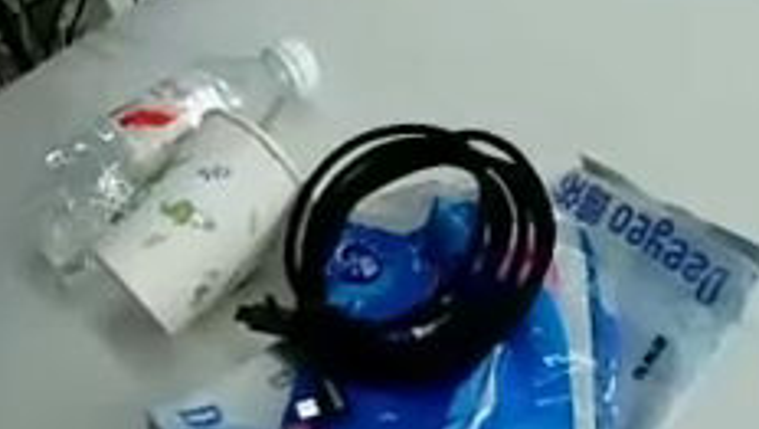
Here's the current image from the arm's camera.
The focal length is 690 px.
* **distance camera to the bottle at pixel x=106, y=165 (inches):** 12.2
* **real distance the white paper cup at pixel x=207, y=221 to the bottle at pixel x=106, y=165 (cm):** 8.0
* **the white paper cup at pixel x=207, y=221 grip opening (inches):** 2.0
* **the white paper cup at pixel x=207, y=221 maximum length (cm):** 8.2
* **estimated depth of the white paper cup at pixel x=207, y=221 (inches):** 10.4
